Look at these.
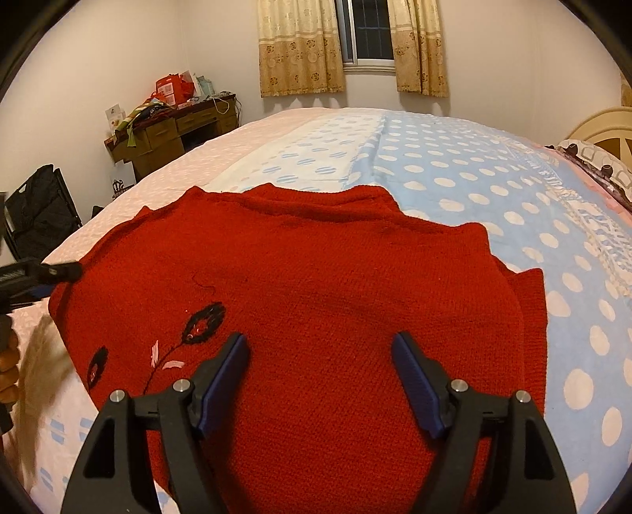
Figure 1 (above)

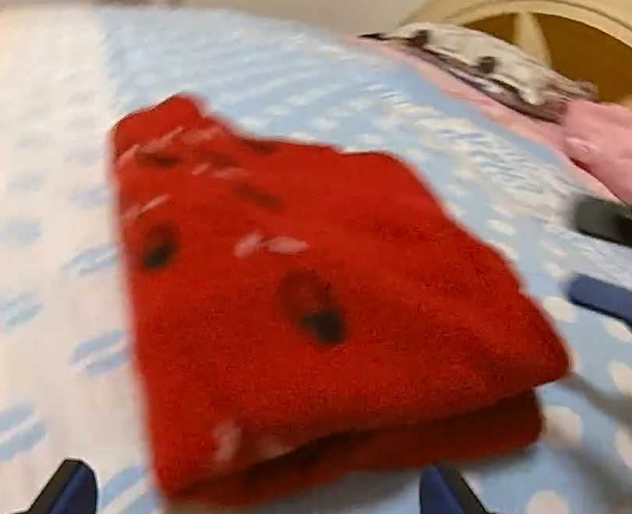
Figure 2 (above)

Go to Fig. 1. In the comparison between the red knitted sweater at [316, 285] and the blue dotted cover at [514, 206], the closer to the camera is the red knitted sweater.
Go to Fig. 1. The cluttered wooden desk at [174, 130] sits 1350mm from the camera.
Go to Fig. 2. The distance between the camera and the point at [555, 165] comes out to 785mm.
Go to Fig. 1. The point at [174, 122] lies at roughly 1321mm from the camera.
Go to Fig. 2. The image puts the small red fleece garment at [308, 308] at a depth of 175mm.
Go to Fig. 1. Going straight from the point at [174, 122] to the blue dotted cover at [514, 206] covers 1997mm.
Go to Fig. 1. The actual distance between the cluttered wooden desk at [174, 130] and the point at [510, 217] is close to 1982mm.
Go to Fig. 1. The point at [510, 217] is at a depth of 221mm.
